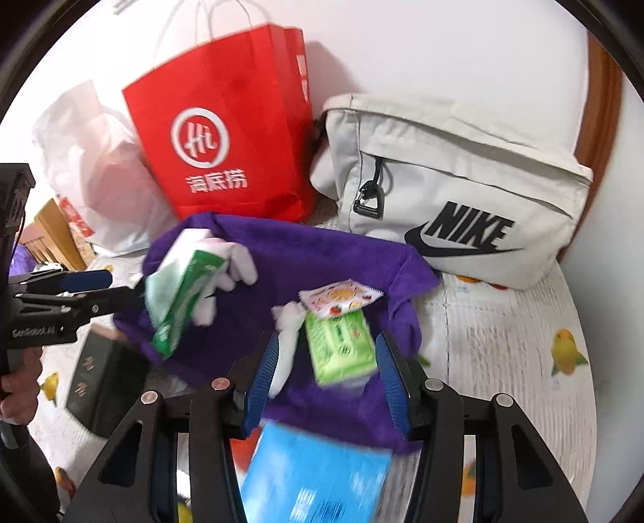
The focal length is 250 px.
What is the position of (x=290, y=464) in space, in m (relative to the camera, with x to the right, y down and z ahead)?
(-0.023, 0.120, 0.121)

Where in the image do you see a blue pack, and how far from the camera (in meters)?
(318, 479), 0.113 meters

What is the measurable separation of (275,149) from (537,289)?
386 millimetres

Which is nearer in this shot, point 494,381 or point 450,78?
point 494,381

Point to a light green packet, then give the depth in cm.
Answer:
(342, 346), 20.1 cm

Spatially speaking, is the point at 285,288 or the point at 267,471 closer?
the point at 267,471

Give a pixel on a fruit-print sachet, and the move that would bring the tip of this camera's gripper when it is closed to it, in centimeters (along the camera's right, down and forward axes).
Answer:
(342, 298), offset (1.4, -1.3, 10.6)

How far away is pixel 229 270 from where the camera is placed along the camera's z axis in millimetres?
265

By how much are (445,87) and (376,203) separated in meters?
0.227

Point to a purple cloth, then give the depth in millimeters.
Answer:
[322,258], 296 millimeters

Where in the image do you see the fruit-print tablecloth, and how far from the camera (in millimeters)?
(523,342), 208 millimeters

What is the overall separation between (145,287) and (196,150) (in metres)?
0.192

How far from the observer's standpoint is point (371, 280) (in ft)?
0.875

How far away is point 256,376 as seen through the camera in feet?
0.268

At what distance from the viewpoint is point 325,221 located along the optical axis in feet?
1.188

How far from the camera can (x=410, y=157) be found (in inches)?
8.03

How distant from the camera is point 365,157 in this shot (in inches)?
9.10

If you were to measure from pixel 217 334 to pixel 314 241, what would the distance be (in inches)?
6.12

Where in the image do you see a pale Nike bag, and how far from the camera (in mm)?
(455, 189), 204 mm

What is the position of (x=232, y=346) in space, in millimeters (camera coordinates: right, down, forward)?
(-98, 75, 236)

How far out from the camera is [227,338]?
242 mm

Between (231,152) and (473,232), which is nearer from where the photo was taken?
(473,232)

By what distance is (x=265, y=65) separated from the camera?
0.576ft
